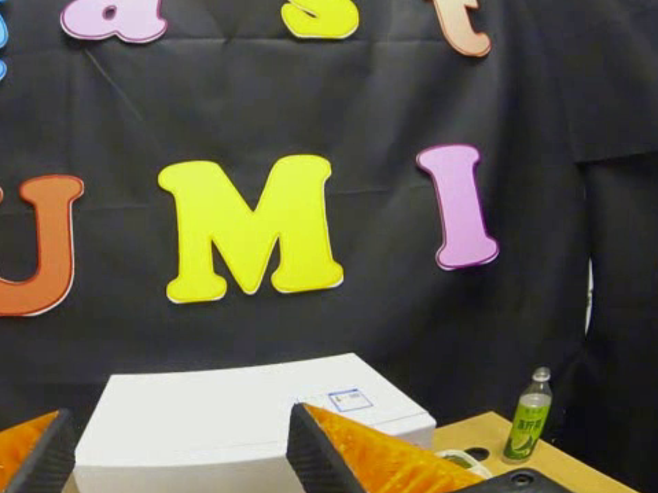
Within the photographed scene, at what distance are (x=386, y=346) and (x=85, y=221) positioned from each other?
65.1cm

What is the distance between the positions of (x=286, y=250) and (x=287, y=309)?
0.129m

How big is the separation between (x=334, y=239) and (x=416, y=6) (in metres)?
0.701

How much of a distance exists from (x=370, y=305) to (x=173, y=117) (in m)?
0.564

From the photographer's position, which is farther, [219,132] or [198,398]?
[219,132]

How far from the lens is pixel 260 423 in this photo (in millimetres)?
450

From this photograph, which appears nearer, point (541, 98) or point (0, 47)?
point (0, 47)

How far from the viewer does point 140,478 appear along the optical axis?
0.342 m

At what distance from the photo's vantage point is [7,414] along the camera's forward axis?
1.965 ft

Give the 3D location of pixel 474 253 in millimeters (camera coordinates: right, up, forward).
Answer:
(328, -19, 943)

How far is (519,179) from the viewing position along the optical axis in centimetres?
98.5

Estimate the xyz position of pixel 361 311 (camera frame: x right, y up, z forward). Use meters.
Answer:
(0.070, -0.145, 0.875)

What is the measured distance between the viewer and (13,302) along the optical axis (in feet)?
2.019

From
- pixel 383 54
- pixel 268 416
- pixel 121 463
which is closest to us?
pixel 121 463

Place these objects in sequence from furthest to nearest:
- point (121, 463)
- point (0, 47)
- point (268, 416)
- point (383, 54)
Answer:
point (383, 54), point (0, 47), point (268, 416), point (121, 463)

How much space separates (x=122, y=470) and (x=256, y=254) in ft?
1.755

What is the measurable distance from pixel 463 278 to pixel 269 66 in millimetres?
647

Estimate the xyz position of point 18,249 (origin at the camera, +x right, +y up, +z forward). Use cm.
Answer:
(-53.1, -1.1, 62.1)

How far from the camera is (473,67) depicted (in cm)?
98.1

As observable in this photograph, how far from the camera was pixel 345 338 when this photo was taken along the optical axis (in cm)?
86.6

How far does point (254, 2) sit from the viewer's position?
2.651 feet

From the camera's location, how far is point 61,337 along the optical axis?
65.7 cm

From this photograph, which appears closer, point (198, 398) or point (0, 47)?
point (198, 398)
